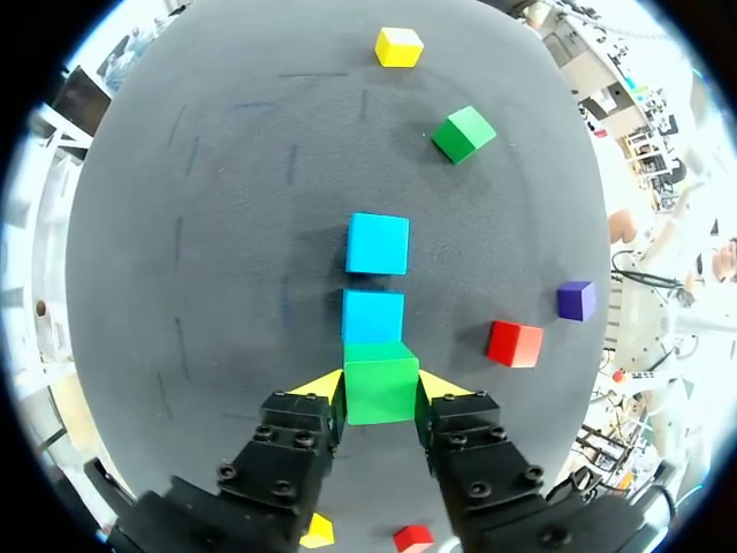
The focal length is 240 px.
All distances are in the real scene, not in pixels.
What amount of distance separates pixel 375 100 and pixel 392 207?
9.3cm

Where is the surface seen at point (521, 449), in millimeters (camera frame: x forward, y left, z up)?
(187, -157, -187)

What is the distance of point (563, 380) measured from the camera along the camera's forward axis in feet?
0.642

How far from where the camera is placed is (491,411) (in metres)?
0.068

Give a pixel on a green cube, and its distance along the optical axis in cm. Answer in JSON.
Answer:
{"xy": [380, 398], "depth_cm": 9.2}

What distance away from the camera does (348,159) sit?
0.148 m

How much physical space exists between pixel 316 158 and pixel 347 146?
0.90 inches

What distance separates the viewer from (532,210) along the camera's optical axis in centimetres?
18.0

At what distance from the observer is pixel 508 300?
174 millimetres

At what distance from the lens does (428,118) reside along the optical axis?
160 millimetres

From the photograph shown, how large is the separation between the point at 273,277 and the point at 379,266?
0.222 ft

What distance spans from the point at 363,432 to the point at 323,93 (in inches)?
10.11

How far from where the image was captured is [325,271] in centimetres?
14.6

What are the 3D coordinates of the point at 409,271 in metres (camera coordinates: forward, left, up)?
(0.157, -0.019, 0.007)

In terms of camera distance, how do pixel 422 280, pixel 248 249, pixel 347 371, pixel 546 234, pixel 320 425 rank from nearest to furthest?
pixel 320 425 < pixel 347 371 < pixel 248 249 < pixel 422 280 < pixel 546 234

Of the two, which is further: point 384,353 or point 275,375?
point 275,375

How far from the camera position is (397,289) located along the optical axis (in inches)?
6.11
